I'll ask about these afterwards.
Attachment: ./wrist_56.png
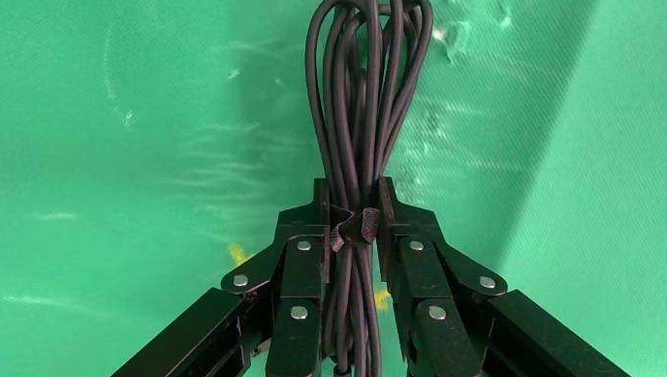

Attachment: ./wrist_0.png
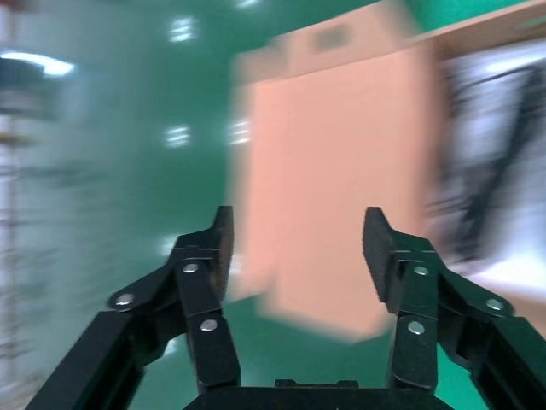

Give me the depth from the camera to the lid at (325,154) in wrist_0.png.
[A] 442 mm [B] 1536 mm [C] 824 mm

[A] 442 mm

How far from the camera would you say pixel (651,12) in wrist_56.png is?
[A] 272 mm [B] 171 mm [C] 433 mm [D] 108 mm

[B] 171 mm

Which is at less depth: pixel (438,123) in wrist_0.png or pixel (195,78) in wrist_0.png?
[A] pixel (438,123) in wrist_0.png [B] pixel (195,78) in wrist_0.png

[A] pixel (438,123) in wrist_0.png

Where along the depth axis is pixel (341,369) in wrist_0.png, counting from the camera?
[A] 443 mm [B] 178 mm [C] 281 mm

[A] 443 mm

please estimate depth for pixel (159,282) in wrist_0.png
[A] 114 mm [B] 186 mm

[A] 114 mm

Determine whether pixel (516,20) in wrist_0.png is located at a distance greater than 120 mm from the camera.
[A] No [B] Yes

[B] Yes

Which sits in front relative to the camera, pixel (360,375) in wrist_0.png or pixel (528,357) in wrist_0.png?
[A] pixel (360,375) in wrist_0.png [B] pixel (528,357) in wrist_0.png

[B] pixel (528,357) in wrist_0.png

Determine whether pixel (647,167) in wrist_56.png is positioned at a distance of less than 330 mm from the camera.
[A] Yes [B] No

[A] Yes

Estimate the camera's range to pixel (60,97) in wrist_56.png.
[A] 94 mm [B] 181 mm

[B] 181 mm

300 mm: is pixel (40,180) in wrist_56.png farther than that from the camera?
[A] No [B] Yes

[A] No

